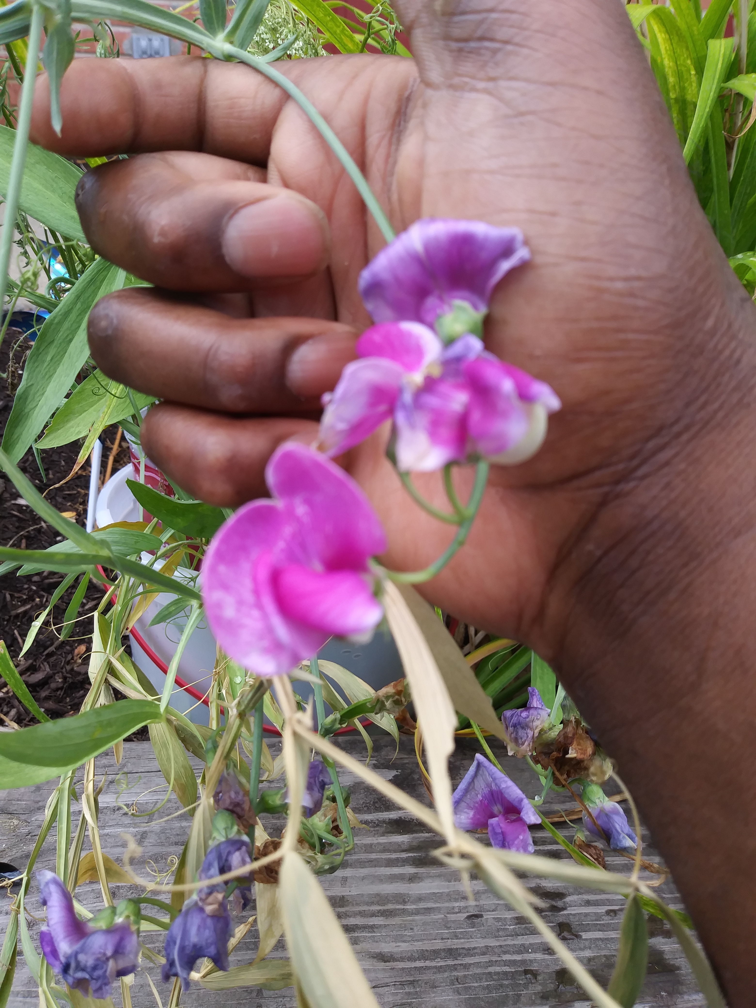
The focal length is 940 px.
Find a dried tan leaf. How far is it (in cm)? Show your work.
Location: (425, 701)
Edges: (391, 582), (454, 842)
Apparent size = √((454 - 391)² + (842 - 582)²) = 268 px
True size ≈ 5.4 cm
Distance = focal length × true size / apparent size = 940 × 5.4 / 268 = 18.9 cm
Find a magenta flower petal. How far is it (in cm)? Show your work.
Location: (294, 544)
Edges: (246, 667), (335, 466)
Apparent size = √((335 - 246)² + (667 - 466)²) = 220 px
True size ≈ 4.2 cm
Distance = focal length × true size / apparent size = 940 × 4.2 / 220 = 17.9 cm
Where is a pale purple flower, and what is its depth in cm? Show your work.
Location: (436, 400)
Edges: (326, 394), (555, 410)
Apparent size = √((555 - 326)² + (410 - 394)²) = 230 px
True size ≈ 4.6 cm
Distance = focal length × true size / apparent size = 940 × 4.6 / 230 = 18.8 cm
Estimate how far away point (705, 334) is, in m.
0.282
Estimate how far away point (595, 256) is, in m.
0.261
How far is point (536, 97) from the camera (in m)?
0.275
